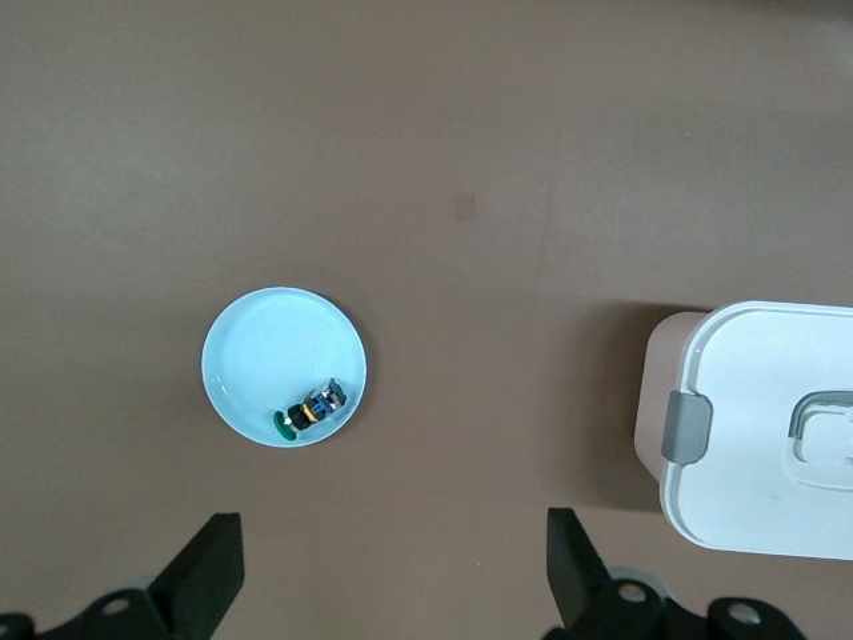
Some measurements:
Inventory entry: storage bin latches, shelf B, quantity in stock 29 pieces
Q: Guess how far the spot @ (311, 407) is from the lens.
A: 56.9cm
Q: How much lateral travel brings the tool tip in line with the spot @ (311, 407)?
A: 12.2cm to the left
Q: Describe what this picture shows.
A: A small toy figure lies on a light blue plate on a brown surface, with a lidded storage box to the right and two black gripper fingers at the bottom edge.
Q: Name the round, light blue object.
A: A plate
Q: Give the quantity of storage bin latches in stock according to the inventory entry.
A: There are 29 pieces in stock.
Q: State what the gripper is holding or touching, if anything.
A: The gripper isn't holding or touching anything.
